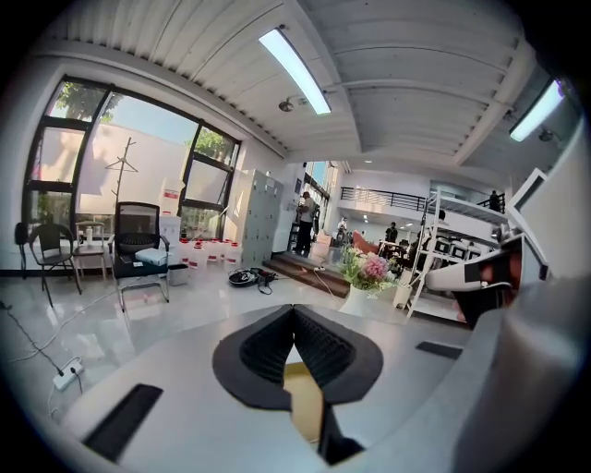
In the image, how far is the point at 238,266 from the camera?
2237mm

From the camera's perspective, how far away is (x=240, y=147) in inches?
95.48

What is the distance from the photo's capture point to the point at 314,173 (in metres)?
4.400

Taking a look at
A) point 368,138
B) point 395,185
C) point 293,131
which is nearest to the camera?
point 368,138

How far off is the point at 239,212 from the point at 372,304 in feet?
8.849

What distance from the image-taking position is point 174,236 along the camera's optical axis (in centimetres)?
146.4

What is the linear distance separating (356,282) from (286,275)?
7.312 feet

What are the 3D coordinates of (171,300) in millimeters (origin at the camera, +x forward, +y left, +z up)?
(1101, 1247, -626)

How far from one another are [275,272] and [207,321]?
1652mm

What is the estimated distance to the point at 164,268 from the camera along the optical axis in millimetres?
963

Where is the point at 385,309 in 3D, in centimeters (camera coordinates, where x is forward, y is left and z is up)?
(173.9, -143.3, -105.9)

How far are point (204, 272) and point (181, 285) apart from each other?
1.334 ft

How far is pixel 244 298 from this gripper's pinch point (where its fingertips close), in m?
1.685

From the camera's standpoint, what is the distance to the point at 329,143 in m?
2.483

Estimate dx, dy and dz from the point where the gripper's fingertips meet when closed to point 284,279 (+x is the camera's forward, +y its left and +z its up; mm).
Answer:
(2246, 122, -627)

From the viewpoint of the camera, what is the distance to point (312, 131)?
220.9 centimetres

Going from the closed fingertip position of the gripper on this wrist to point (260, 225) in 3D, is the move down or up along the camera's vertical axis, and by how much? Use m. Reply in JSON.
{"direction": "up", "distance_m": 0.328}

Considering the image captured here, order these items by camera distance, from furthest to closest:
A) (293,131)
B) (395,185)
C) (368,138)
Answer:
(395,185) > (293,131) > (368,138)

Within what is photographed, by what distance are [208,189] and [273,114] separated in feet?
5.794

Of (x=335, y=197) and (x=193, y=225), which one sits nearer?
(x=193, y=225)

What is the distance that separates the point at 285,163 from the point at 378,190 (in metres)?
3.423

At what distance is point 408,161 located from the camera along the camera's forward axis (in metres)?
1.820

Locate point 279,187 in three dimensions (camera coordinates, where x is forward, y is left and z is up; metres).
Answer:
(2.735, 0.249, 1.084)

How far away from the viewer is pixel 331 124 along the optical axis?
1.881 metres

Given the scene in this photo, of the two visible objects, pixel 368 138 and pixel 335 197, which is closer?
pixel 368 138

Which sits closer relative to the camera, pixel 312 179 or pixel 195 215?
pixel 195 215

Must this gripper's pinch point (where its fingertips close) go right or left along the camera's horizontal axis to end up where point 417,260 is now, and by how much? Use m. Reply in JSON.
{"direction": "right", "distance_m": 2.118}
